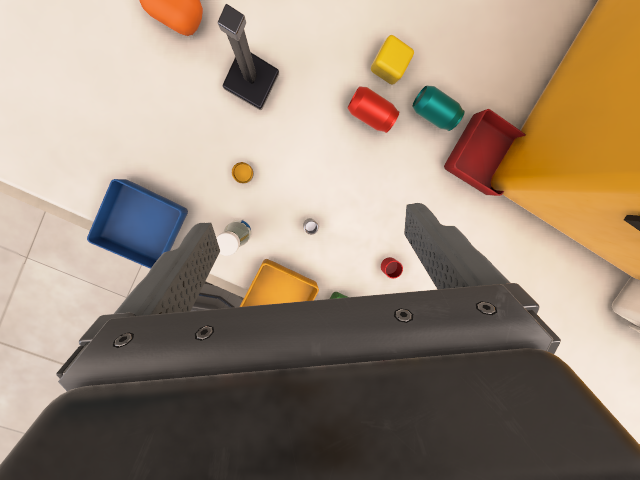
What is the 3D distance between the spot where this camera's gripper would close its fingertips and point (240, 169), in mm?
371

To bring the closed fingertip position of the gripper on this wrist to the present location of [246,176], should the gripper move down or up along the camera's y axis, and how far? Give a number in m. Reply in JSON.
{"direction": "up", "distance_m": 0.105}

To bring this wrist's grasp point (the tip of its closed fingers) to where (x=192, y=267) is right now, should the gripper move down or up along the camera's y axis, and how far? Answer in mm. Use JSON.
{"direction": "down", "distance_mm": 20}

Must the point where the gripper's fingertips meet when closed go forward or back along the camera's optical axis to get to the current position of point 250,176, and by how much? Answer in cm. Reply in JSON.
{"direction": "forward", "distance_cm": 33.0}

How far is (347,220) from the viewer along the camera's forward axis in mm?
533

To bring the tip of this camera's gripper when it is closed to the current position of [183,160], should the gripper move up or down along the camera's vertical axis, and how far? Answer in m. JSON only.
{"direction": "up", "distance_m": 0.129}

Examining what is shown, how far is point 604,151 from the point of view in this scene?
0.358 m

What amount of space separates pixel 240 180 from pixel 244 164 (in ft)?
0.094

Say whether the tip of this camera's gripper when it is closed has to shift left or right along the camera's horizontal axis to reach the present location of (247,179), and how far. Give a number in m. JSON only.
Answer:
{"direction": "left", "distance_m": 0.122}

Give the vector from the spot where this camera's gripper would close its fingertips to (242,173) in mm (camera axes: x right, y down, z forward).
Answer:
(-131, -110, 328)

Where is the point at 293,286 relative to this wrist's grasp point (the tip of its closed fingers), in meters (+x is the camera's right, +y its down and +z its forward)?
(-0.046, 0.097, 0.379)

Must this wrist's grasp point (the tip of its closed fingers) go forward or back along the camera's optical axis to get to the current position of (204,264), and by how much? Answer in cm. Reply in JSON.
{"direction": "back", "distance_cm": 1.9}

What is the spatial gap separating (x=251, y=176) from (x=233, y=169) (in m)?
0.032

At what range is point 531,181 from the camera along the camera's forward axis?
1.469ft

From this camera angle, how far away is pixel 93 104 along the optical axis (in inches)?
17.63

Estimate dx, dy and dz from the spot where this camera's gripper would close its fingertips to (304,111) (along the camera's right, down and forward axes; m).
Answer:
(-0.021, -0.217, 0.323)

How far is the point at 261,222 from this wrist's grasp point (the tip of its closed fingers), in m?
0.367

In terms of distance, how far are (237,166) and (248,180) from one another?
3.2 cm

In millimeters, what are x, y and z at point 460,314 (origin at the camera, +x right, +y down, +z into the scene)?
(35, 18, 69)

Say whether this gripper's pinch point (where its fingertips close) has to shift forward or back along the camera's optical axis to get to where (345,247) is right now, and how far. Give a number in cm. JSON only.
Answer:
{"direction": "forward", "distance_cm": 37.9}
